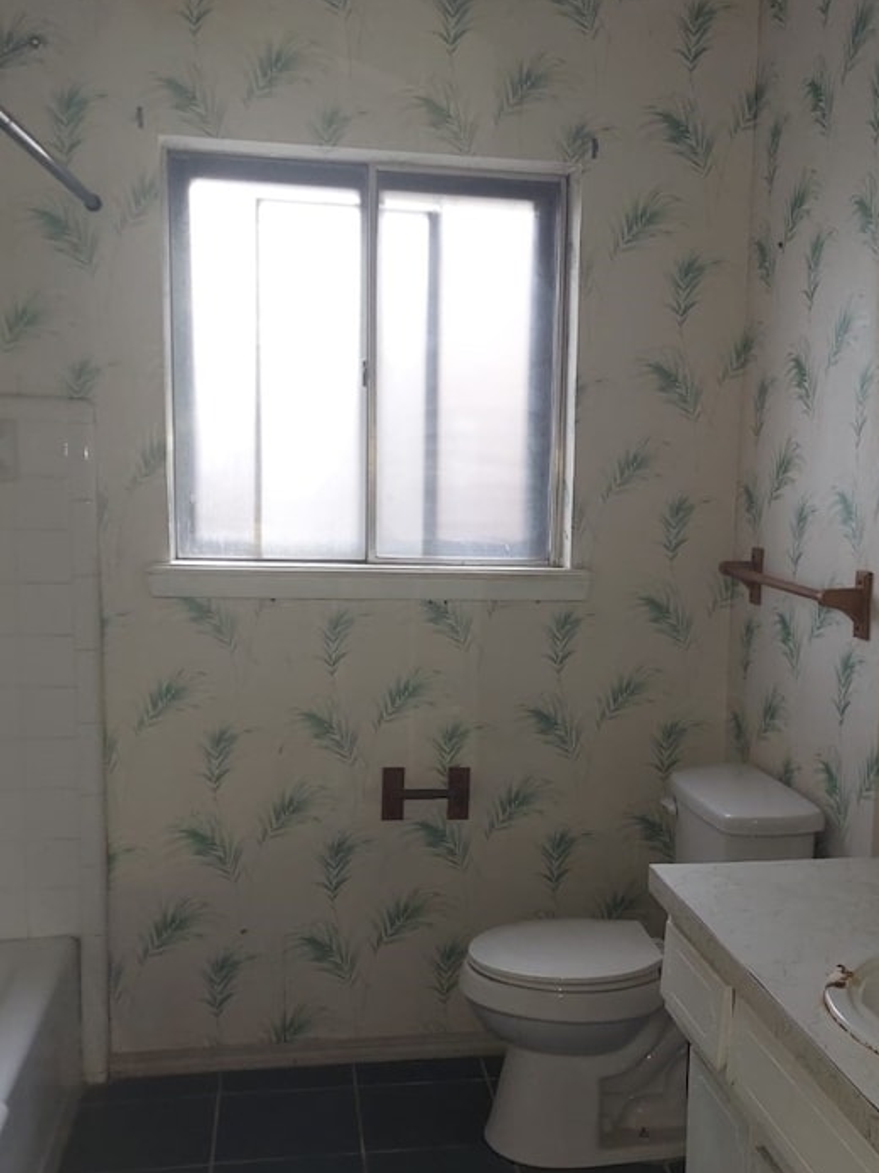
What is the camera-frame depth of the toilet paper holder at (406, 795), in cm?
319.1
